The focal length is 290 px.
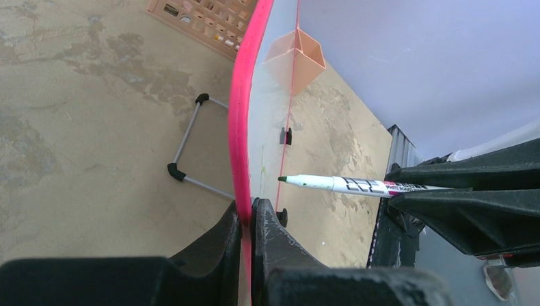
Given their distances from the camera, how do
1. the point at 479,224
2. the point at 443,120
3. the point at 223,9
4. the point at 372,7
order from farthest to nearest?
the point at 443,120, the point at 372,7, the point at 223,9, the point at 479,224

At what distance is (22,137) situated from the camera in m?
0.273

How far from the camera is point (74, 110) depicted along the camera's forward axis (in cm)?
31.8

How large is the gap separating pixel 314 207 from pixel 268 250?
419 mm

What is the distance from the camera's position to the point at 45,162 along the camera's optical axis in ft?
0.903

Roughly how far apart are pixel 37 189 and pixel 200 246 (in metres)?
0.257

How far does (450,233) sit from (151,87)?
14.83 inches

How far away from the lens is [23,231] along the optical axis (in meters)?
0.241

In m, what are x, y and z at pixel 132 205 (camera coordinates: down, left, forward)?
(0.055, 0.145, 0.308)

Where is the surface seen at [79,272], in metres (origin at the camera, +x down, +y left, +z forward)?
(0.014, 0.022, 0.033)

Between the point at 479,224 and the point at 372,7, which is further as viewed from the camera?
the point at 372,7

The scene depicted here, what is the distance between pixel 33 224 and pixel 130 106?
0.556ft

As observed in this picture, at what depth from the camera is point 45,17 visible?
35.0 centimetres

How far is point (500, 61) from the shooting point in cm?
71.4

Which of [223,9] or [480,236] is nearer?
[480,236]

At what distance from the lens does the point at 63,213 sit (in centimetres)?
26.4

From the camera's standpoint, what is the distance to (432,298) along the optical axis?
0.034m

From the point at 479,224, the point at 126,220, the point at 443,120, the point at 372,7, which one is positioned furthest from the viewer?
the point at 443,120

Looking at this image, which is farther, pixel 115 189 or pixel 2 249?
pixel 115 189

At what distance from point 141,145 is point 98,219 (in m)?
0.099

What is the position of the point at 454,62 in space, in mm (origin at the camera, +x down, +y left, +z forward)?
(-233, -478, 758)

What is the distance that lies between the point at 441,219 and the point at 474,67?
2.395ft

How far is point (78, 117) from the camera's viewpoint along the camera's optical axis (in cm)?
31.7
